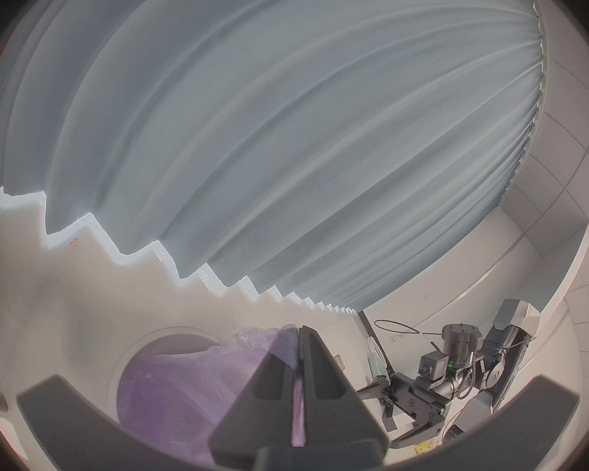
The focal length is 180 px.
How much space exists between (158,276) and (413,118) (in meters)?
0.881

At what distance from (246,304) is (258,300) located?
0.089m

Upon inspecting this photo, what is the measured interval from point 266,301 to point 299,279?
0.630 ft

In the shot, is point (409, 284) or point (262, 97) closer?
point (262, 97)

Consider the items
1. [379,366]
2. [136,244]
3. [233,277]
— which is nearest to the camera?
[136,244]

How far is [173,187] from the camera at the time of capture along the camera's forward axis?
1.011ft

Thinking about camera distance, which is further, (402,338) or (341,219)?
(402,338)

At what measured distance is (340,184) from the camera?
1.548 feet

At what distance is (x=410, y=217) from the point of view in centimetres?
74.7

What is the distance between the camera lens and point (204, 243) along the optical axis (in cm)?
44.0

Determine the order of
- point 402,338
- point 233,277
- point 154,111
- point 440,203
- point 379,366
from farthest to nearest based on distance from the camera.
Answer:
point 402,338 > point 379,366 > point 440,203 > point 233,277 > point 154,111

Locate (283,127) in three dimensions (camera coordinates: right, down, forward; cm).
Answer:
(-2.5, -24.1, 35.6)

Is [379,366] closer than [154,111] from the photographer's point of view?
No

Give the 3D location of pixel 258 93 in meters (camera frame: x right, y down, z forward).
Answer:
(-0.059, -0.239, 0.242)

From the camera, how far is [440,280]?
187.5 cm

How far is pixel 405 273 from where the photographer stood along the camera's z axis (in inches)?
62.43

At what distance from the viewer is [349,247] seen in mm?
775

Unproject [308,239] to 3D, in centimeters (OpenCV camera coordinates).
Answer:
(5.2, 1.6, 65.6)

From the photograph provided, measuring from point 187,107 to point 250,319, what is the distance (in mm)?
690

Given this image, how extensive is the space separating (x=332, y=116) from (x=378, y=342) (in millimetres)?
2630

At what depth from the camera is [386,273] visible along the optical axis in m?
1.313

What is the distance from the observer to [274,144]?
1.201 feet

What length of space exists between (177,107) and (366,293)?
1.839 meters
